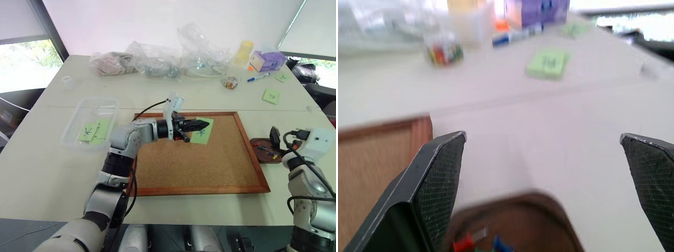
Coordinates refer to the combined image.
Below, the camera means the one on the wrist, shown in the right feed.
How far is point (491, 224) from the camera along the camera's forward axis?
5.99 inches

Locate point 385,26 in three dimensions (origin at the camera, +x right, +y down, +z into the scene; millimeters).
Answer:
(-212, -175, 386)

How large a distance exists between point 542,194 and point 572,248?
41 millimetres

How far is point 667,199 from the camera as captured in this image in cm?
7.0

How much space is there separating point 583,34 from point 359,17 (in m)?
0.42

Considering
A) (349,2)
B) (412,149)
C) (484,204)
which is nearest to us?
(484,204)

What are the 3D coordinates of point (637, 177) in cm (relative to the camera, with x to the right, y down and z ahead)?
(5.2, 2.0, 8.7)

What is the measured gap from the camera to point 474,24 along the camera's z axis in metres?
0.42

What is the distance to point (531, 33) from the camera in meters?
0.45

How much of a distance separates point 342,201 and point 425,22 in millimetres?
337

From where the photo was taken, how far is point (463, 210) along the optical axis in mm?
158

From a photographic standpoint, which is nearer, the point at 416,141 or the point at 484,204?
the point at 484,204

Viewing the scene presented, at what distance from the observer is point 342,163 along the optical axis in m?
0.20

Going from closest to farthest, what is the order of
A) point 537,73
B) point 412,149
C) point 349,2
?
point 412,149
point 537,73
point 349,2

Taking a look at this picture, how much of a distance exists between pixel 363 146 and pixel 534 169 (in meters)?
0.17

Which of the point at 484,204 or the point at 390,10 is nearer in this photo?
the point at 484,204

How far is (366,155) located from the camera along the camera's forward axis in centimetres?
20.8

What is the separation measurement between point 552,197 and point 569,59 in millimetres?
261

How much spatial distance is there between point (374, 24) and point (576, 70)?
0.35m

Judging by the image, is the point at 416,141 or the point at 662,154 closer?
the point at 662,154

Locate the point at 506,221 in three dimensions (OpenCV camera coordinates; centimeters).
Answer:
(0.1, 6.6, 15.3)

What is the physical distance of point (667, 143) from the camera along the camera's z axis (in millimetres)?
78

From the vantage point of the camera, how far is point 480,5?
0.46m
